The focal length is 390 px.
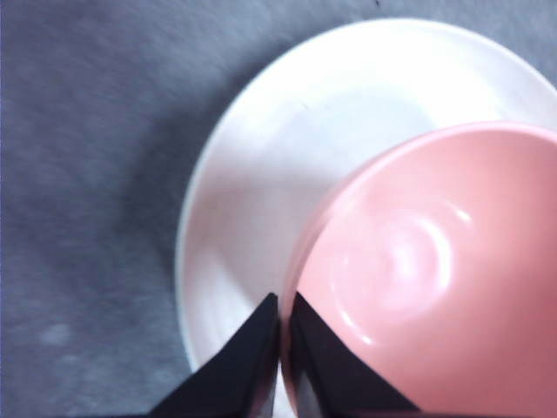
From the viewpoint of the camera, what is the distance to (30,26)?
0.158m

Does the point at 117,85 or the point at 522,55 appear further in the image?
the point at 522,55

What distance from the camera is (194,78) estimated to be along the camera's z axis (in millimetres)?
171

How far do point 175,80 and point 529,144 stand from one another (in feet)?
0.446

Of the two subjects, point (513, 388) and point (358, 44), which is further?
point (358, 44)

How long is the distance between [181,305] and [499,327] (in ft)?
0.407

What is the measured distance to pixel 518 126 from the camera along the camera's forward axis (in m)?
0.120

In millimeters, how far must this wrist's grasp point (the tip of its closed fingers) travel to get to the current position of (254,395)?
45

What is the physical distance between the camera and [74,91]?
16.0 centimetres

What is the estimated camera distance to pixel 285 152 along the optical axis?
0.171 meters

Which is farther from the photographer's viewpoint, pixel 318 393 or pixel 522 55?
pixel 522 55

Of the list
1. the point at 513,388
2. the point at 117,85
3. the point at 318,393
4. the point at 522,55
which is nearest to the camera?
the point at 318,393

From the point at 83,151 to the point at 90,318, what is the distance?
6.6 centimetres

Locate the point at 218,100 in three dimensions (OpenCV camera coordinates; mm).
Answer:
(-29, -48, 173)

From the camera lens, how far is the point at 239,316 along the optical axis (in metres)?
0.156

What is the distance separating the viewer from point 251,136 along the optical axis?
0.158 m

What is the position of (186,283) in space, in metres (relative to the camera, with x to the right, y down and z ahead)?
(-0.035, 0.027, 0.142)

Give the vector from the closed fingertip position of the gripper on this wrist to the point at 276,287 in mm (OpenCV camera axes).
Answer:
(-5, 3, 43)

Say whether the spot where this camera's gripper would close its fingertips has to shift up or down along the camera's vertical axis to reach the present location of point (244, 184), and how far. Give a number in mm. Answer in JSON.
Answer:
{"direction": "up", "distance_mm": 40}

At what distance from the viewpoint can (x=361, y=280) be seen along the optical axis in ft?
0.549

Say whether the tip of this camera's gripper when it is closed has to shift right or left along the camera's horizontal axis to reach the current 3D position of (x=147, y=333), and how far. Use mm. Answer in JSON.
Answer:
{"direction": "left", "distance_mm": 56}

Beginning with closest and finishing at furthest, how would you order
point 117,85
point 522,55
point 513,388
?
point 513,388, point 117,85, point 522,55

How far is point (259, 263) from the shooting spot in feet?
0.540

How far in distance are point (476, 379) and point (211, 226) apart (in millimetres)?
116

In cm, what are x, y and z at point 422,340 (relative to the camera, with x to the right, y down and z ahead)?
(5.7, 5.4, 16.4)

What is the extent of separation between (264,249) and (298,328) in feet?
0.233
